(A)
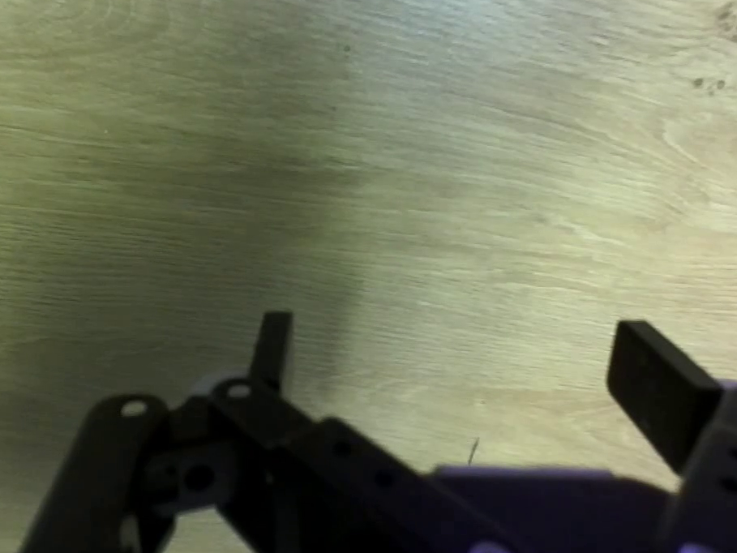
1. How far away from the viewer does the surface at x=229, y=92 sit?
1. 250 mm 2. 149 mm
1
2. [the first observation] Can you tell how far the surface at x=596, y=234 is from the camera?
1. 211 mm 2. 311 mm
2
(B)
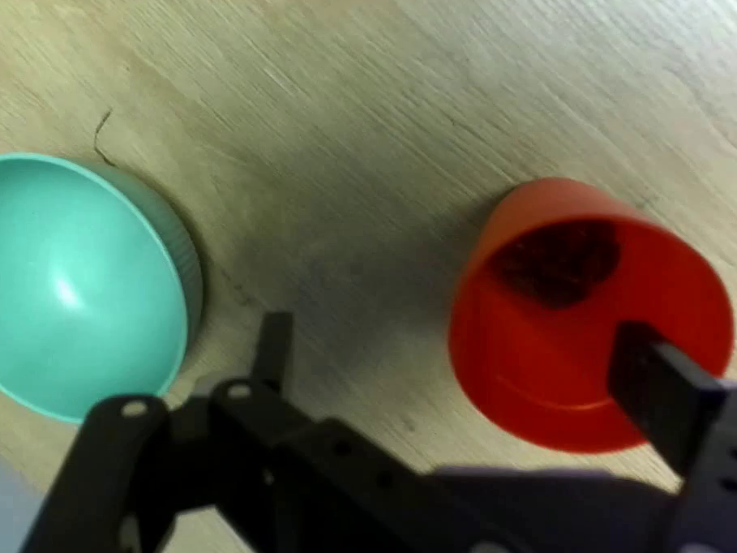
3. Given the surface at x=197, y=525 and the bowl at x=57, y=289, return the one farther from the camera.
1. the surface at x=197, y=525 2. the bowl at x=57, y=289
1
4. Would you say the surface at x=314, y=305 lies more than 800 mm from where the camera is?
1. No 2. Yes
1
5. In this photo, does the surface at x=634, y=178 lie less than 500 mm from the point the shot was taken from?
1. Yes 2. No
1
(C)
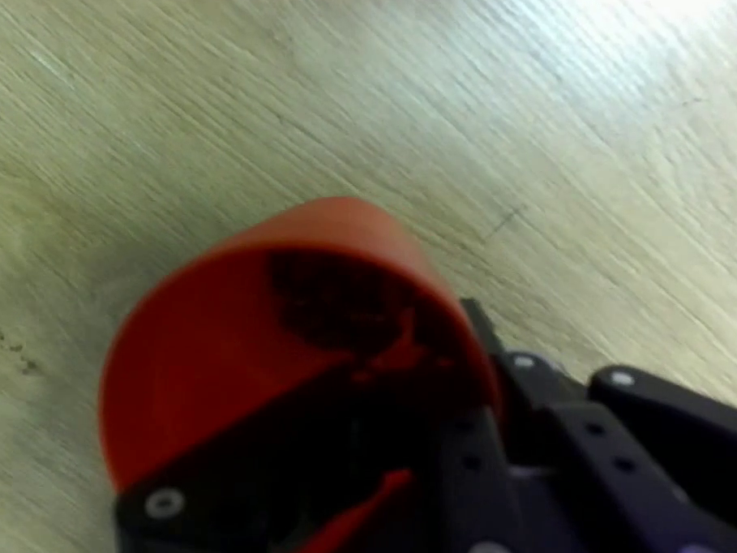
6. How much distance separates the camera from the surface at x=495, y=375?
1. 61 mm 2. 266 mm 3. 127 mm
3
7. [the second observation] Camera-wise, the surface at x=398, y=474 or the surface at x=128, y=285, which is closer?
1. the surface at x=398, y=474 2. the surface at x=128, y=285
1
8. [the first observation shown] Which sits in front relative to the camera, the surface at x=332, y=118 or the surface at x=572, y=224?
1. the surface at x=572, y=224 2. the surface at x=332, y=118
2
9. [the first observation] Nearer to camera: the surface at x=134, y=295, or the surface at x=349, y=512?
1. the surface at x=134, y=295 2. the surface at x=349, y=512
2
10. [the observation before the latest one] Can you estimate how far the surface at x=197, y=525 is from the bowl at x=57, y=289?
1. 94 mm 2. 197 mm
2
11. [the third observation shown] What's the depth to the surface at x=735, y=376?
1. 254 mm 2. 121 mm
1
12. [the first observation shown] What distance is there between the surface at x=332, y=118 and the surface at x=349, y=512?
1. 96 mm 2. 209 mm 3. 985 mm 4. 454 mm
2
